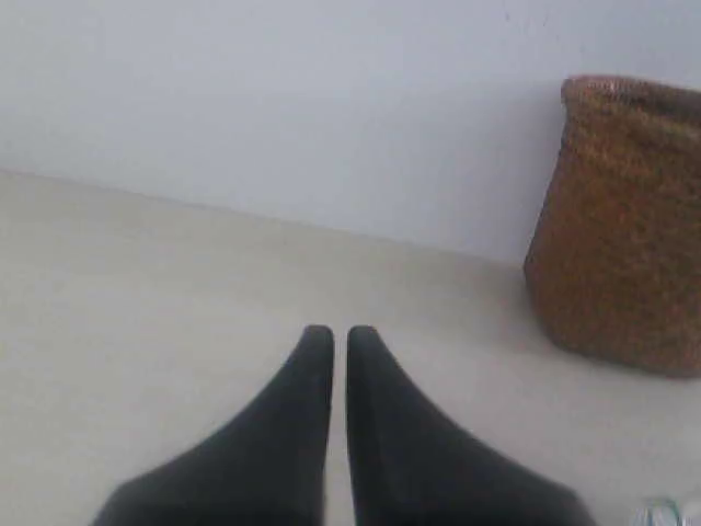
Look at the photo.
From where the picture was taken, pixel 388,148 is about 65 centimeters away.
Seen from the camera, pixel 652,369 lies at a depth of 54 centimeters.
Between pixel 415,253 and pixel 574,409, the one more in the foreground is pixel 574,409.
